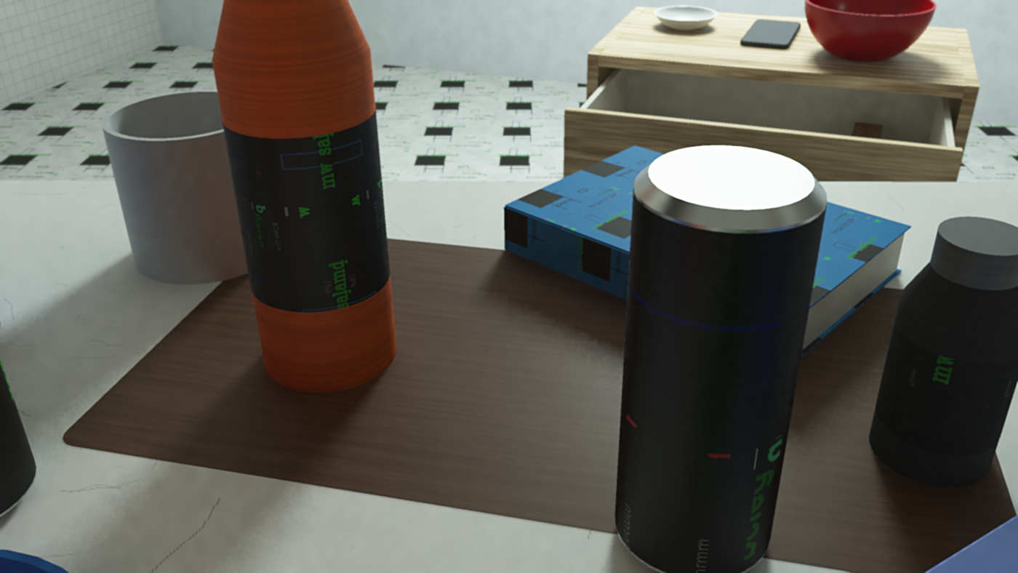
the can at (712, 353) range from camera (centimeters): 26
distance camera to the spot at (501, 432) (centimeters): 37
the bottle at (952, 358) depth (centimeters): 32
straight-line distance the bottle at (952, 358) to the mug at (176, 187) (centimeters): 35
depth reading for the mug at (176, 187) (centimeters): 46
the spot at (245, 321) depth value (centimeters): 45
